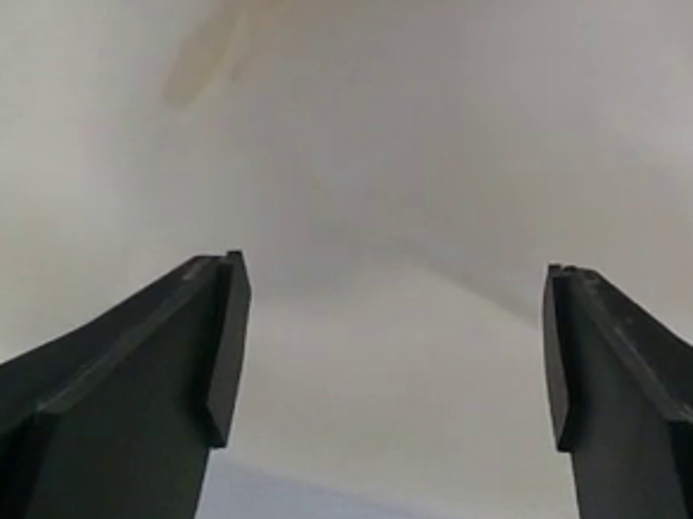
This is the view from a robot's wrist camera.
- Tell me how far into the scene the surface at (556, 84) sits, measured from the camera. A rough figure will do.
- Approx. 23 cm.
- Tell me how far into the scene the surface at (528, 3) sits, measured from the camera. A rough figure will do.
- Approx. 22 cm.
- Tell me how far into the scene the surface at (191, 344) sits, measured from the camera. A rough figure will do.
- Approx. 13 cm.
